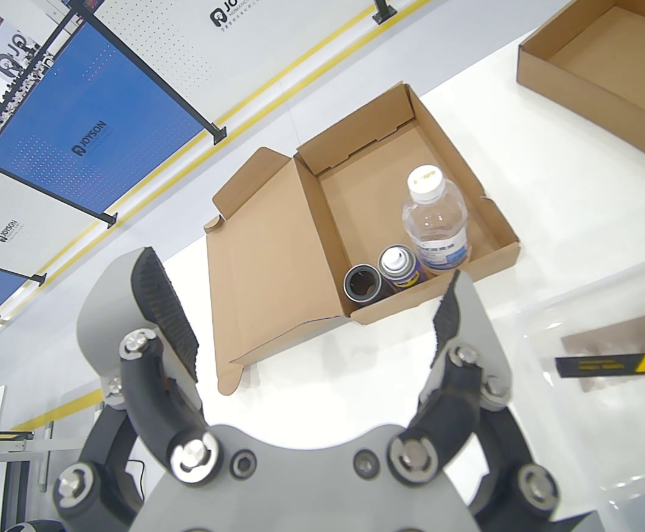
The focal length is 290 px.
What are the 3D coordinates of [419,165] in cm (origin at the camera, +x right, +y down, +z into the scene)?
(15.7, -16.2, 46.6)

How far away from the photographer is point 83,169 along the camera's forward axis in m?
2.319

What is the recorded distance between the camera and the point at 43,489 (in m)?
2.039

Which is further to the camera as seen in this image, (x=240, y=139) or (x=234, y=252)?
(x=240, y=139)

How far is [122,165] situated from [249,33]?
5.049 feet

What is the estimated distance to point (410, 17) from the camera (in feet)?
5.828

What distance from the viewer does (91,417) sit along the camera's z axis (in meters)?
2.009

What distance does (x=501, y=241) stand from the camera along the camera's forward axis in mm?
359

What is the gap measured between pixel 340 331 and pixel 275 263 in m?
0.151

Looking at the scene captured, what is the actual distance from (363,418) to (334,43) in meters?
2.453

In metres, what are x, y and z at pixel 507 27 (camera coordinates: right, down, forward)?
(0.965, -1.241, 1.423)

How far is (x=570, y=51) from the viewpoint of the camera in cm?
40.8

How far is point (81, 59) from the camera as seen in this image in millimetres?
1674

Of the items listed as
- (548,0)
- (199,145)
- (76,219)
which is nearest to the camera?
(548,0)

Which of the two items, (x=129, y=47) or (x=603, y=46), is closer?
(x=603, y=46)

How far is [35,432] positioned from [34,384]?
0.498m

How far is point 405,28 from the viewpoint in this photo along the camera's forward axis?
1762 mm

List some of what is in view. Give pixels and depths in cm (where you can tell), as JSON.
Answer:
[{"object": "spray can", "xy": [401, 265], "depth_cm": 32.4}, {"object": "clear plastic bottle", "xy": [436, 221]}, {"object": "black tube", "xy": [362, 285], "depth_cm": 38.0}]
